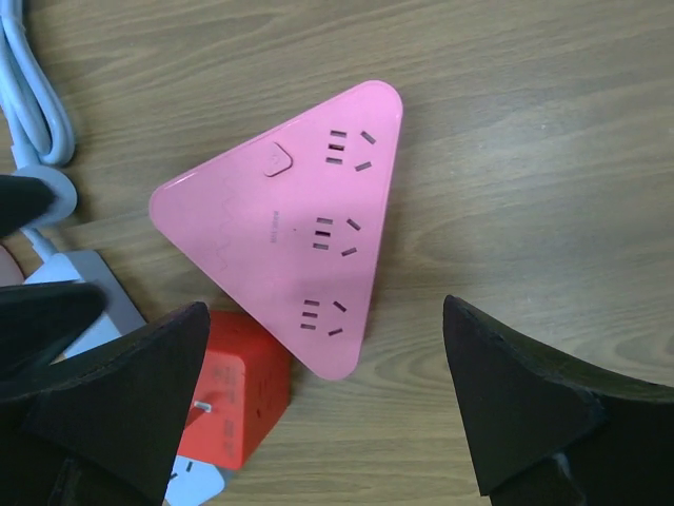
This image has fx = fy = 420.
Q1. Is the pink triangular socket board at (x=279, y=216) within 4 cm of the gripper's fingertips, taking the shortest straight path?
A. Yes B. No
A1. B

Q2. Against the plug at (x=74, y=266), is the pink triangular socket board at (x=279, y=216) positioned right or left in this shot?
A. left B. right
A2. B

